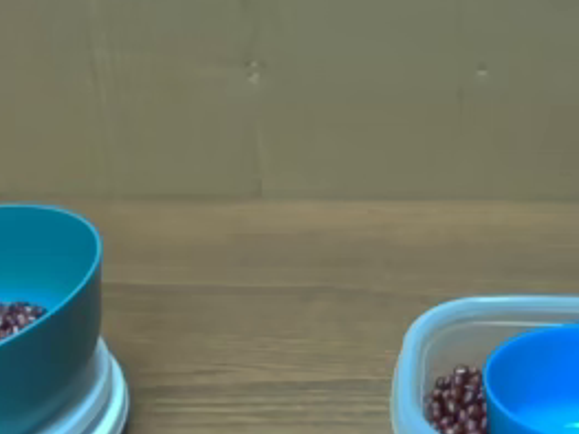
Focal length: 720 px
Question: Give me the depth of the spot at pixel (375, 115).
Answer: about 605 millimetres

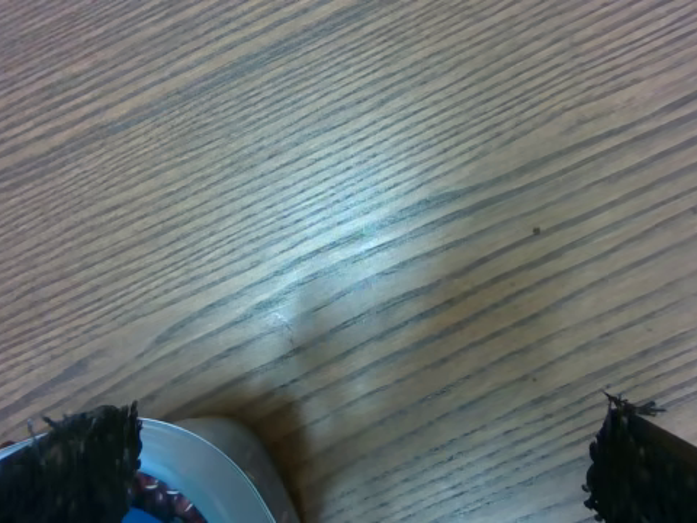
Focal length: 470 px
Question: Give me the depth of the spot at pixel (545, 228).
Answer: about 179 millimetres

